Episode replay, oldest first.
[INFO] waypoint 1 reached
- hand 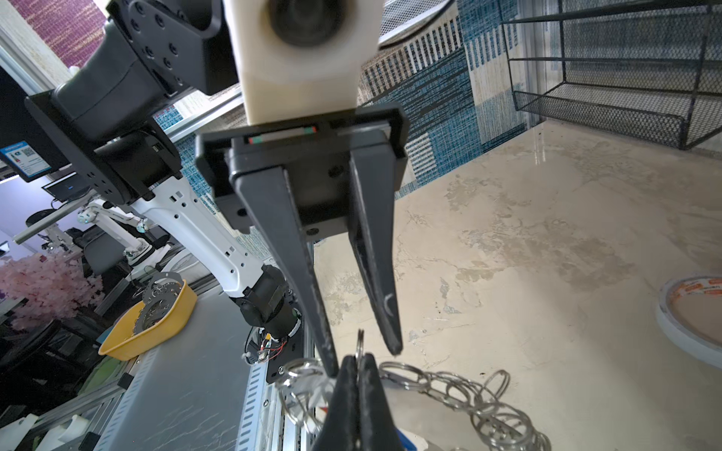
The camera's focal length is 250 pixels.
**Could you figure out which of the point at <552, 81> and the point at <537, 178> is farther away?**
The point at <552, 81>, I'd say.

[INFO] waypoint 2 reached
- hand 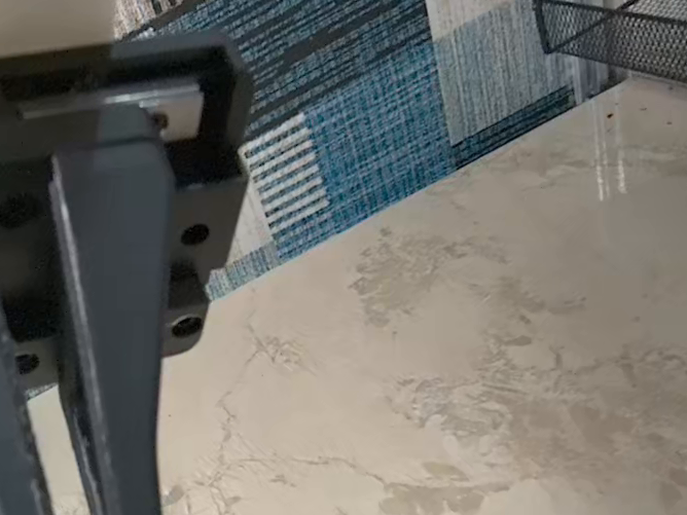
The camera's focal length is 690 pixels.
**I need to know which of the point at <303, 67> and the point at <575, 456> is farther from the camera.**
I think the point at <303, 67>.

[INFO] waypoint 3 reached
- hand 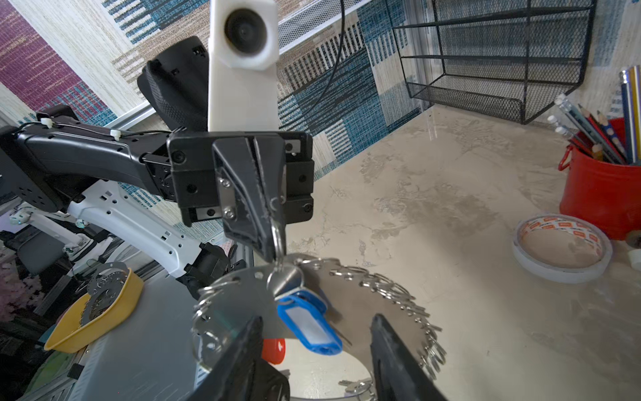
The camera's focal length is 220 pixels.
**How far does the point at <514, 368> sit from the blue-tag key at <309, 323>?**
I'd say 30.8 centimeters.

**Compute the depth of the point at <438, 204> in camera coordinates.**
Maybe 46.0 centimeters.

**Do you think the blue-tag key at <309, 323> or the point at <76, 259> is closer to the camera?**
The blue-tag key at <309, 323> is the nearer one.

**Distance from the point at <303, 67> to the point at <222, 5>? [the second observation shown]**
My estimate is 10.2 centimeters.

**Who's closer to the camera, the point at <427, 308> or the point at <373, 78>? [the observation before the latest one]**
The point at <427, 308> is nearer.

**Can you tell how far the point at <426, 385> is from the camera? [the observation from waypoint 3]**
Roughly 6.0 centimeters.

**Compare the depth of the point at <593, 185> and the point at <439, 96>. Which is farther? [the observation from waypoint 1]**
The point at <439, 96> is deeper.

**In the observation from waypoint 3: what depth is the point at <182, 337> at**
Around 51.8 centimeters.

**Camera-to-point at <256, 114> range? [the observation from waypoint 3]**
Approximately 16.3 centimeters.

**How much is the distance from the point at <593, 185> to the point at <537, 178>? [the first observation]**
My estimate is 9.4 centimeters.

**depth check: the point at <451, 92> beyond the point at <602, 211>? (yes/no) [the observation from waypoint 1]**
Yes.

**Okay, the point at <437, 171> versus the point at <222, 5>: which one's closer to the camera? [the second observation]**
I'd say the point at <222, 5>.

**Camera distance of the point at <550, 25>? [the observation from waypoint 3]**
I'd estimate 40.9 centimeters.

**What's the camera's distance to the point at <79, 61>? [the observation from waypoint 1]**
52.7 centimeters or so.

